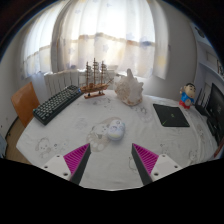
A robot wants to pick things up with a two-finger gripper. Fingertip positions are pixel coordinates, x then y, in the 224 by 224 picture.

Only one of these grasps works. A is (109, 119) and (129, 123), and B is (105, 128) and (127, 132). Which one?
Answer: B

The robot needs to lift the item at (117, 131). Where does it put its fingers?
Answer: [[106, 127], [126, 132]]

